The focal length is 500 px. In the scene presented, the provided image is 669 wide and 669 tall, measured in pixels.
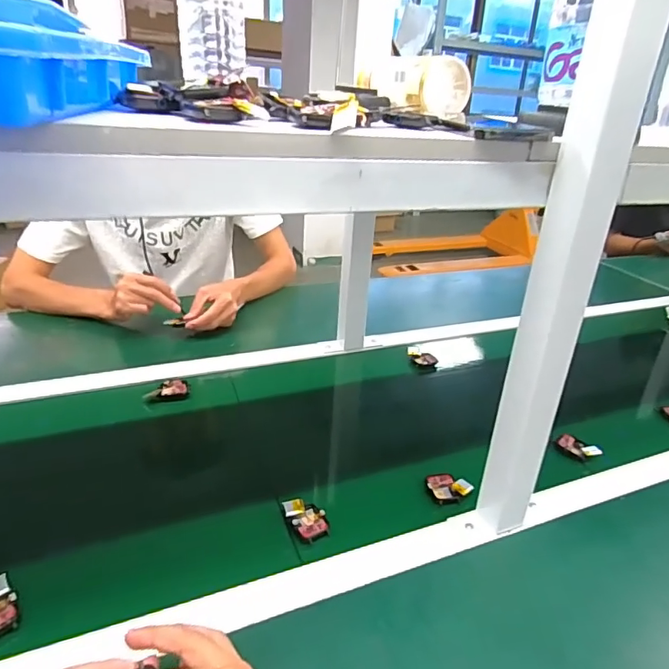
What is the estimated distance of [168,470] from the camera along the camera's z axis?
106.2 cm

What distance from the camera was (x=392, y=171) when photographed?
1.198 ft

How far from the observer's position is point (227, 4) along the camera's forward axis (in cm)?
52.4

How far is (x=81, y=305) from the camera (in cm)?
93.7

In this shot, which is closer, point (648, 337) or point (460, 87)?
point (460, 87)

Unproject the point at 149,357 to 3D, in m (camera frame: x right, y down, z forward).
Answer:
(-0.325, 0.039, 0.902)

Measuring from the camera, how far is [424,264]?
9.451 feet

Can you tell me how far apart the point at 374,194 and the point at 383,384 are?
80.3 cm

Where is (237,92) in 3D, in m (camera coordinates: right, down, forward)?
(-0.074, -0.185, 0.378)

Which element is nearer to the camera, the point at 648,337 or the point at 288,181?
the point at 288,181

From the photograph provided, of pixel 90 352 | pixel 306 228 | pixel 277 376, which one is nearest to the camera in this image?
pixel 90 352

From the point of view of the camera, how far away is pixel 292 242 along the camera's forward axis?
2.85 metres

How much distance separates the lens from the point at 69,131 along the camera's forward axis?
0.28 m

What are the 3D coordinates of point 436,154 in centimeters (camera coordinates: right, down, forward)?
(7.9, -13.9, 37.7)

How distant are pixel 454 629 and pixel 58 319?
0.84 meters

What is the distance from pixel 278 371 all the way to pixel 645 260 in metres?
1.24

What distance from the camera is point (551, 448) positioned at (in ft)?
2.29

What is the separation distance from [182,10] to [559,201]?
439 mm

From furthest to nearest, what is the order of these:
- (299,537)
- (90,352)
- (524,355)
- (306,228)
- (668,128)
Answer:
(306,228) → (90,352) → (668,128) → (299,537) → (524,355)

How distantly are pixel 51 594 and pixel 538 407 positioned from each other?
0.49 meters

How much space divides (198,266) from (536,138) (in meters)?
0.88

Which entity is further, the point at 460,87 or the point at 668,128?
the point at 668,128

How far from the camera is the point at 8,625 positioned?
1.471ft
